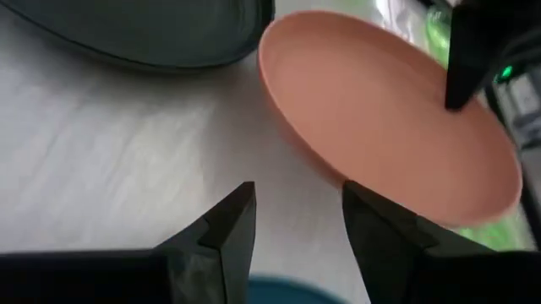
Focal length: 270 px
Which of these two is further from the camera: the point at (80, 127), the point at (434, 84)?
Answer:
the point at (434, 84)
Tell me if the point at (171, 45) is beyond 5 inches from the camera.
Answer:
yes
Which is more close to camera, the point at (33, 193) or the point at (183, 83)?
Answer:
the point at (33, 193)
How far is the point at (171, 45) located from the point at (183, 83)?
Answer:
approx. 1.2 inches
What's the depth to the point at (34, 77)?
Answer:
approx. 5.4 inches
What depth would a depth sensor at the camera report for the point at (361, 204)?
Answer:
approx. 3.4 inches
